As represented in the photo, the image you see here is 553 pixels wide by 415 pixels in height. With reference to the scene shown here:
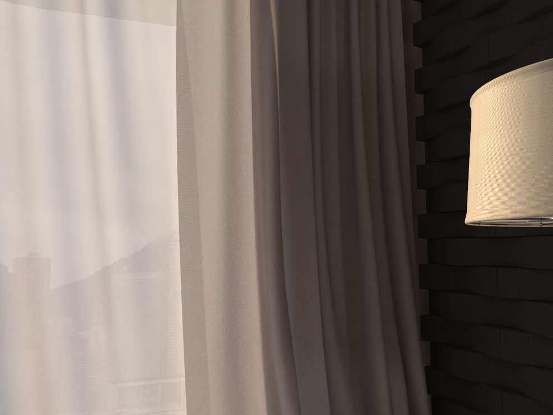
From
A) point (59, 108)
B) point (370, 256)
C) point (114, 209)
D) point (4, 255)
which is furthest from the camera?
point (370, 256)

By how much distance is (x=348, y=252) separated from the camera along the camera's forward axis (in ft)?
6.20

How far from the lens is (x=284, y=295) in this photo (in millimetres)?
1585

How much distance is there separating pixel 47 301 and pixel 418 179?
1.35 meters

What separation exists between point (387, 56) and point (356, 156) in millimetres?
496

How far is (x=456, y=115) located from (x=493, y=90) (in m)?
1.11

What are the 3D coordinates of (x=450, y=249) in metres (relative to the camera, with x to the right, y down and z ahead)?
(0.64, 0.16, 1.76)

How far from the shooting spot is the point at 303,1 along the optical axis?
180 centimetres

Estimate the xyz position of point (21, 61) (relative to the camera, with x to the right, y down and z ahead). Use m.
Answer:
(-0.67, -0.39, 1.38)

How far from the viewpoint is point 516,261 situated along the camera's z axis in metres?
1.54

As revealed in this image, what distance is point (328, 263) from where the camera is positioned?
1.73 metres

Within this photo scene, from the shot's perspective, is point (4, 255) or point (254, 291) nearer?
point (4, 255)

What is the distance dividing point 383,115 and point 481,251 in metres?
0.69

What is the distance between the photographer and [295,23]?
179cm

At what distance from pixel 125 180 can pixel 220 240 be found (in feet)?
1.10

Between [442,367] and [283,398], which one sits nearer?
[283,398]

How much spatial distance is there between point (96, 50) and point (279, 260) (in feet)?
2.72

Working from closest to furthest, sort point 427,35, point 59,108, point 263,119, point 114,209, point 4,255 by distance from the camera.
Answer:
point 4,255 < point 59,108 < point 114,209 < point 263,119 < point 427,35

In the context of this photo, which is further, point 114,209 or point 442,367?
point 442,367

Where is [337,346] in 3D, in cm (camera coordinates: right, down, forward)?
(21, 47, 169)

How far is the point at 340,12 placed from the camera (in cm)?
201

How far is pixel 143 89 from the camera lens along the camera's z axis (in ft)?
5.00

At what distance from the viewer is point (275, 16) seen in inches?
67.0
